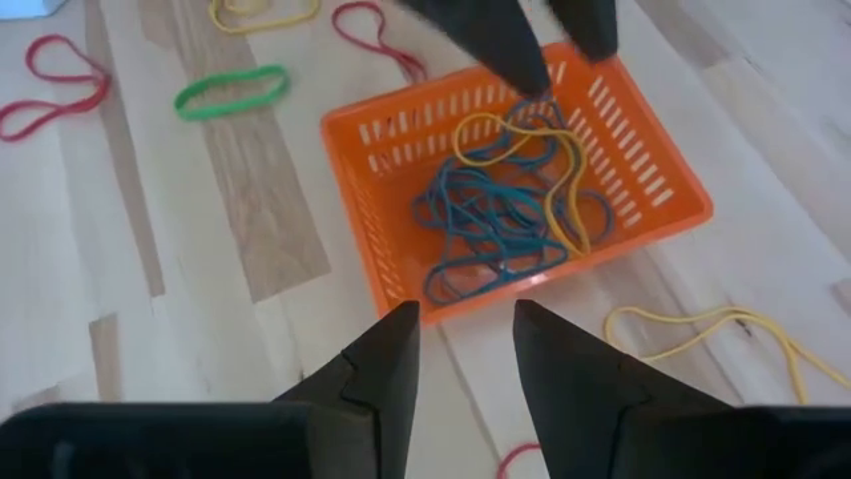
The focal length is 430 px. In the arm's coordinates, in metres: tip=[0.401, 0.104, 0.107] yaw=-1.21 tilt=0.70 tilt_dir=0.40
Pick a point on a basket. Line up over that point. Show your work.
Basket: pixel (388, 133)
Where the gripper would land: (455, 357)
Gap right in the image ≈ -0.034 m
Gap up in the image ≈ 0.113 m
Image right, in the arm's axes = (cos(yaw), sin(yaw)) = (cos(-1.21), sin(-1.21)) = (0.353, -0.936)
Image up, in the arm's axes = (-sin(yaw), cos(yaw)) = (0.936, 0.353)
Move = gap right · image right + gap up · image up = -0.034 · (0.353, -0.936) + 0.113 · (0.936, 0.353) = (0.094, 0.072) m
Goal = tip + move = (0.401, 0.104) + (0.094, 0.072) = (0.495, 0.176) m
Distance to move = √(0.094² + 0.072²) = 0.118 m
Lined up before the move (within 0.02 m)? 0.118 ≥ 0.02, so no
